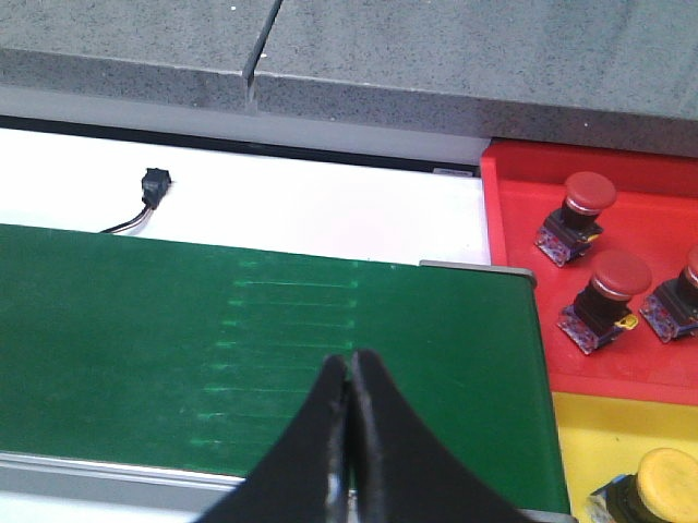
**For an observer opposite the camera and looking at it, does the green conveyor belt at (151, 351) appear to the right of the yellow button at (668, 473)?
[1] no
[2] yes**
2

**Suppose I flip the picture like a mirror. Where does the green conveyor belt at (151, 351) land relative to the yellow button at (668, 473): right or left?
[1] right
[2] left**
1

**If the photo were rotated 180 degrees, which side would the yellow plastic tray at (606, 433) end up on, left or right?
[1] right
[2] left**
2

